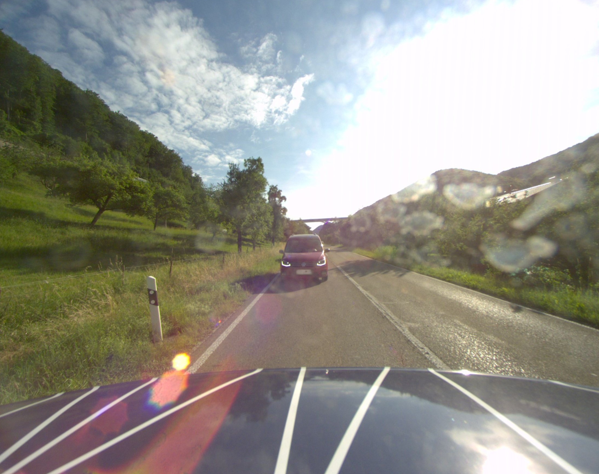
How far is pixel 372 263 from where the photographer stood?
50.6 feet

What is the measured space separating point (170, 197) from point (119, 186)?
4.51 metres

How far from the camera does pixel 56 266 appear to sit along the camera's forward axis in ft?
38.4

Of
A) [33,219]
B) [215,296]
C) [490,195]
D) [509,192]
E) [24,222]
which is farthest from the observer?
[509,192]

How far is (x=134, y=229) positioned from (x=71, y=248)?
43.1 feet

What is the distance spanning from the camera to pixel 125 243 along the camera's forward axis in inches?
680

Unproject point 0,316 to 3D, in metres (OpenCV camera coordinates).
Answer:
(-5.73, 1.53, 4.84)

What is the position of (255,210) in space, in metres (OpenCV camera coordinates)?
(-3.51, -2.10, 20.36)

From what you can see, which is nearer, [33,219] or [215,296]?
[215,296]

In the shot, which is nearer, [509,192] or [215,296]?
[215,296]

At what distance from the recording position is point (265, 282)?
979 centimetres

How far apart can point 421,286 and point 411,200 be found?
11734 mm

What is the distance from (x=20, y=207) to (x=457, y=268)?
131 feet

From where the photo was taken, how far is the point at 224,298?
6864 mm

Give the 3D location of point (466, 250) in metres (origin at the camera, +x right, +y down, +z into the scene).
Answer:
(14.41, 1.17, 21.04)

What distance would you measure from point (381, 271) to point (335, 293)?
5.27 m

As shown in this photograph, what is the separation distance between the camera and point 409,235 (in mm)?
18864

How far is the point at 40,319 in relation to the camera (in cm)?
515

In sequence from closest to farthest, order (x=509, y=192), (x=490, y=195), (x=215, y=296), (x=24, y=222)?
(x=215, y=296)
(x=24, y=222)
(x=490, y=195)
(x=509, y=192)

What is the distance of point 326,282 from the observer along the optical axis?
941cm

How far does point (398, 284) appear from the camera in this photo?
836 cm

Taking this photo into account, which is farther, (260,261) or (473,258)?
(473,258)

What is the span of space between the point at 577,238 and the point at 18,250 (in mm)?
22670
